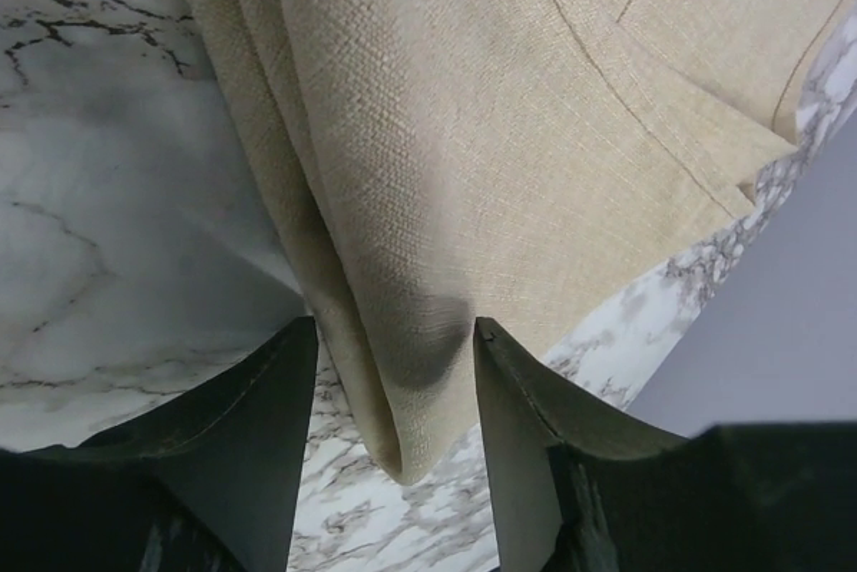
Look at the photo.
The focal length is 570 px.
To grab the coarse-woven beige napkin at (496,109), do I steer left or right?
right
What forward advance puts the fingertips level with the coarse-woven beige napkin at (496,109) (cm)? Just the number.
3.9
